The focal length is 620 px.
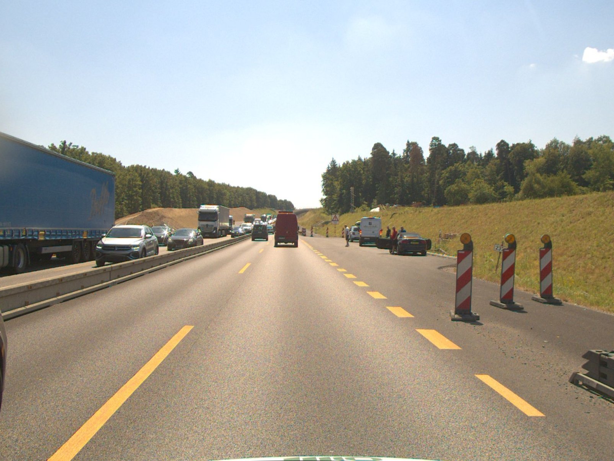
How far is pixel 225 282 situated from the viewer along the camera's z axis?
17455 millimetres

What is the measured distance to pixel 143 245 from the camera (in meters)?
24.1

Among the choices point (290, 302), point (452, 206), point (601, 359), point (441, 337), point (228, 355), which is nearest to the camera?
point (601, 359)

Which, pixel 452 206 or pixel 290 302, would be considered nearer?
pixel 290 302

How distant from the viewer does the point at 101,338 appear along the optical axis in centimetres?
849

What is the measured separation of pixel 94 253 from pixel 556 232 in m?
20.8

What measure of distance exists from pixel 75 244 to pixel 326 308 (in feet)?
53.8

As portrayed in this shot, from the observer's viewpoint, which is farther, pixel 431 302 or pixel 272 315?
pixel 431 302

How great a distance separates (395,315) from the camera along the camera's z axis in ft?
37.1

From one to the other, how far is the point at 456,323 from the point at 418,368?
12.5ft

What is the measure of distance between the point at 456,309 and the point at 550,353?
130 inches

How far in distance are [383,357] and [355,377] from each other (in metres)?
1.13

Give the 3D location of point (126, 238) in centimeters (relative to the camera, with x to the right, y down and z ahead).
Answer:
(-715, 31, 2443)

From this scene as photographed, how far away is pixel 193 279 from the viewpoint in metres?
18.5

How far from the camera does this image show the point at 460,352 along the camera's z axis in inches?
312

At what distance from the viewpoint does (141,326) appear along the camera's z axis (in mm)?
9702

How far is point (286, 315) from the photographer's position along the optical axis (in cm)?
1108

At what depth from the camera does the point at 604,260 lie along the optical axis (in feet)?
67.3

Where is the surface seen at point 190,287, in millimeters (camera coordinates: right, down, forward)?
(-3059, 1411, 16187)

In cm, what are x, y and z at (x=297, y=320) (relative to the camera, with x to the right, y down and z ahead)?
(-16, 145, 1050)

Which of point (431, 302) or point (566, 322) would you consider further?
point (431, 302)

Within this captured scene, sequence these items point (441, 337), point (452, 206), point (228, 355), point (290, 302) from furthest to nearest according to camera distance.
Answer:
point (452, 206), point (290, 302), point (441, 337), point (228, 355)

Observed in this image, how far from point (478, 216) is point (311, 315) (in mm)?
36971
